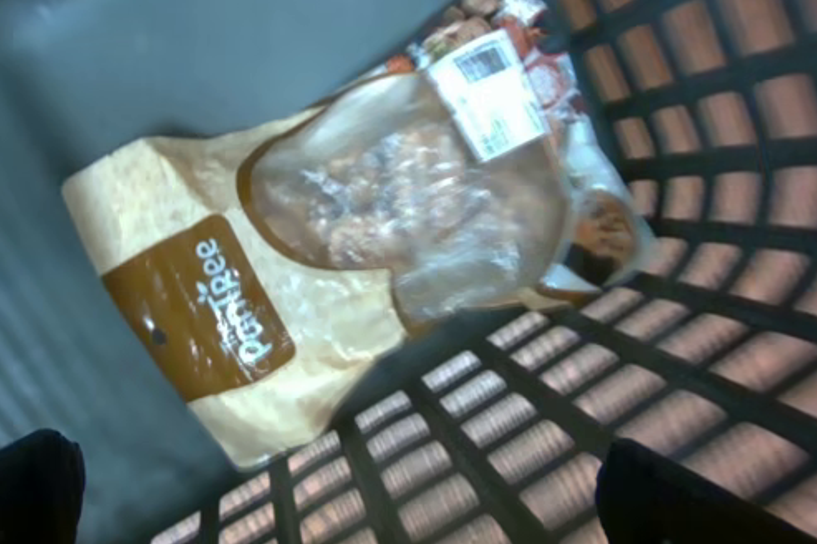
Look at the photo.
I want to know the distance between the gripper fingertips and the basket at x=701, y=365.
14 cm.

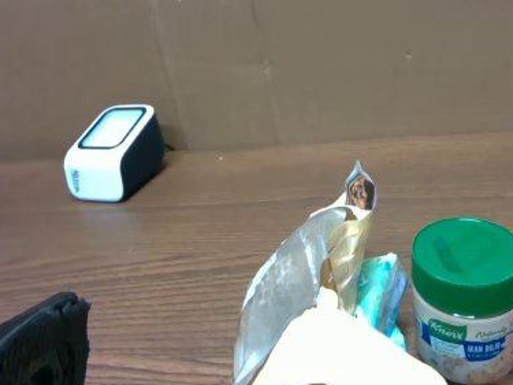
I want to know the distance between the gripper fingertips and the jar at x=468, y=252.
19 cm.

